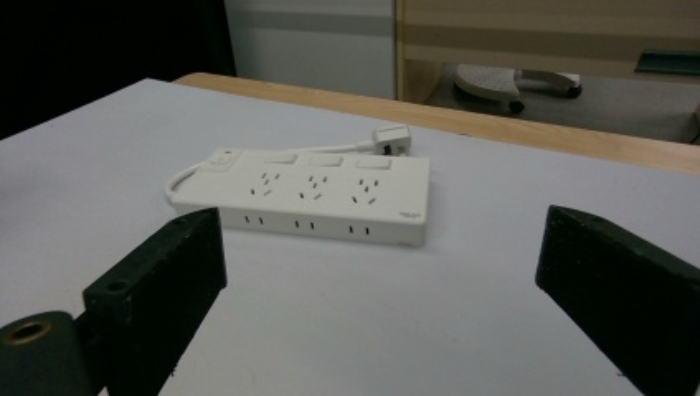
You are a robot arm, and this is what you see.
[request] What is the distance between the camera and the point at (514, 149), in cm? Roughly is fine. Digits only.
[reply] 36
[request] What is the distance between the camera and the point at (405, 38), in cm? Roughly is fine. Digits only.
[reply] 141
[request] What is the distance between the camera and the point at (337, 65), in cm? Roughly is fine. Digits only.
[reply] 157
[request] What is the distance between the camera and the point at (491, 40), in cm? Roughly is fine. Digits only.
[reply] 130
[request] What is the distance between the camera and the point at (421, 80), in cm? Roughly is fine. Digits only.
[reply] 172
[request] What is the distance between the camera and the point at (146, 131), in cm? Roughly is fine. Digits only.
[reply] 47
